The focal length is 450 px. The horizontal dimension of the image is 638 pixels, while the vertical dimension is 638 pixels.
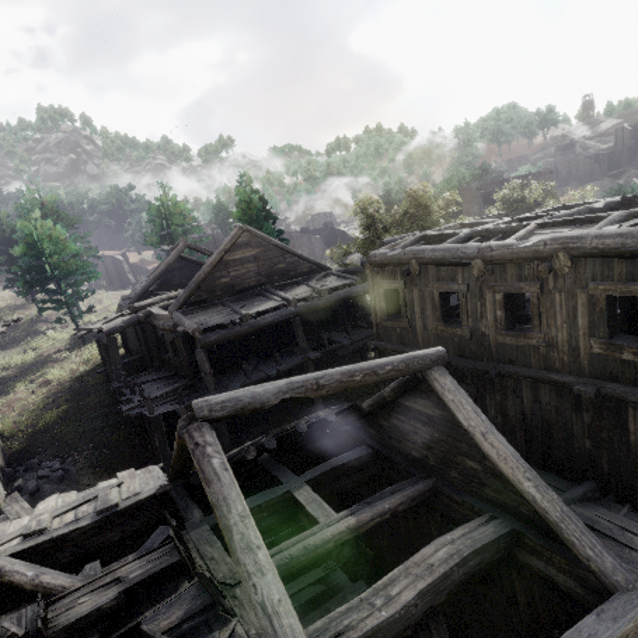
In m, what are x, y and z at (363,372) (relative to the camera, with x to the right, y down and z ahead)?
(0.88, 1.03, 8.44)

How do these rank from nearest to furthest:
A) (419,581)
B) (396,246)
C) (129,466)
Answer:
1. (419,581)
2. (396,246)
3. (129,466)

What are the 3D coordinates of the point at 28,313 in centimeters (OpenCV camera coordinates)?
(-2973, -34, 4976)

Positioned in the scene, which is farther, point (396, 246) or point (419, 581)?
point (396, 246)

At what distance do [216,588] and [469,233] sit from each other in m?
11.0

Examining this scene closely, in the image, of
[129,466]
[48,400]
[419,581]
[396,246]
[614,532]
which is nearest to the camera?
[419,581]

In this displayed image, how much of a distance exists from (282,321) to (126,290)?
43.7m

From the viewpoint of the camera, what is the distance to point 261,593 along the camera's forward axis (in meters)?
5.45

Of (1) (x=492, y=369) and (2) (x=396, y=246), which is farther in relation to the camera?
(2) (x=396, y=246)

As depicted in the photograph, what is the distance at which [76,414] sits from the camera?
24558 mm

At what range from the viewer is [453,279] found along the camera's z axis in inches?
449

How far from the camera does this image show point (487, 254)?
33.4ft

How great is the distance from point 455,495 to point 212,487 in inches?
197

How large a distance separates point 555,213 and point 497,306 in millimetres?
4800

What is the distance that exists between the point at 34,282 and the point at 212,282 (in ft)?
63.6

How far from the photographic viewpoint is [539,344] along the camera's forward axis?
31.0ft

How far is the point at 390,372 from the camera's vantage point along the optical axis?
341 inches

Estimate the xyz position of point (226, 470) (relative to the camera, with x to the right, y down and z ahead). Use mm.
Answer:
(-1359, 2286, 6725)

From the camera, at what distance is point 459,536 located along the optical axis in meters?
7.45

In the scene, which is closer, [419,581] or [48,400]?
[419,581]

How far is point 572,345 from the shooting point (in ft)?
29.0

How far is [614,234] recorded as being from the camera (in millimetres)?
7699

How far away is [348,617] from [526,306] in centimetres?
1213
